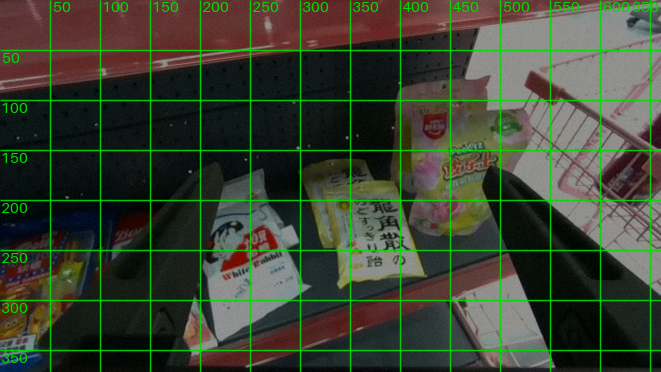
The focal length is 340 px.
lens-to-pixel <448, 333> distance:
83.8 cm
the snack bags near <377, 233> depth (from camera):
53.7 cm
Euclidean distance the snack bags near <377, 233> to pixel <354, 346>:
41.5 cm
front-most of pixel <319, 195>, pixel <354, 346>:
Pixel <319, 195>
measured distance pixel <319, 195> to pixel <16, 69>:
47.0 cm
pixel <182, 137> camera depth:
54.3 cm
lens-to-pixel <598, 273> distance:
8.5 cm
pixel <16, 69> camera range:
15.0 cm
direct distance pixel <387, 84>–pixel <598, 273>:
56.8 cm
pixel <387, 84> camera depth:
61.0 cm
